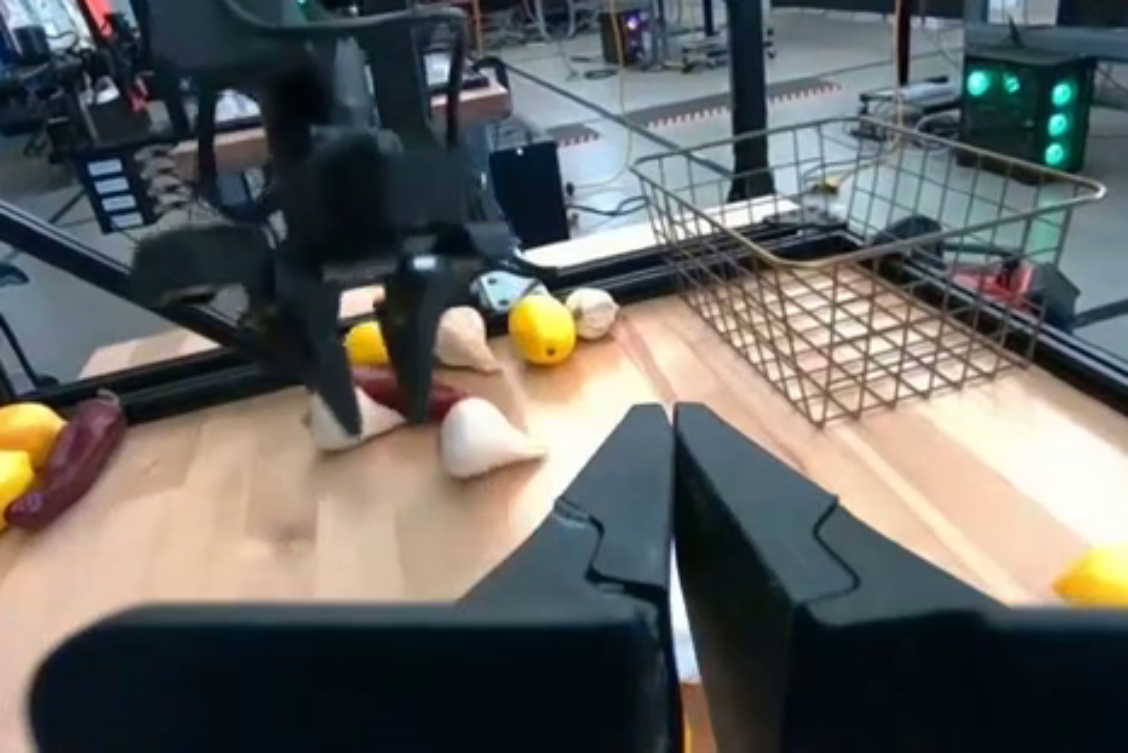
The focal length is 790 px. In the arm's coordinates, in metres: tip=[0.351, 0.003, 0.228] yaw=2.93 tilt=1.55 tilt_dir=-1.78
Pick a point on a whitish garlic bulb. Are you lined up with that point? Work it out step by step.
Whitish garlic bulb: at (485, 441)
Going straight down, the gripper lands: below the image
Offset right in the image ~ -0.103 m
Offset up in the image ~ 0.332 m
Image right, in the arm's axes = (cos(yaw), sin(yaw)) = (cos(2.93), sin(2.93)) = (-0.978, 0.210)
Image up, in the arm's axes = (-sin(yaw), cos(yaw)) = (-0.210, -0.978)
Move = offset right * image right + offset up * image up = -0.103 * (-0.978, 0.210) + 0.332 * (-0.210, -0.978) = (0.031, -0.346) m
Goal = tip + move = (0.351, 0.003) + (0.031, -0.346) = (0.382, -0.343) m
Length of the move = sqrt(0.031**2 + (-0.346)**2) = 0.347 m
Lined up (within 0.02 m)? 0.347 >= 0.02, so no
